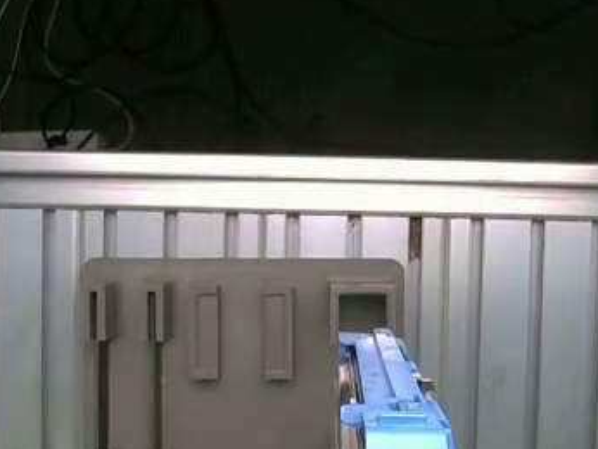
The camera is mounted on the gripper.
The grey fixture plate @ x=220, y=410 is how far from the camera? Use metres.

It's about 0.438 m away.

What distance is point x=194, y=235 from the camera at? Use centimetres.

That's 44.8 cm.

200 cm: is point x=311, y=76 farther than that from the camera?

No

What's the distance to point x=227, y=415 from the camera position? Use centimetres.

Maybe 43.8 cm.

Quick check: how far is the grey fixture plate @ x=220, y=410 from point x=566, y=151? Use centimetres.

I'd say 101.2 cm.

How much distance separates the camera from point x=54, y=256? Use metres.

Its depth is about 0.454 m.

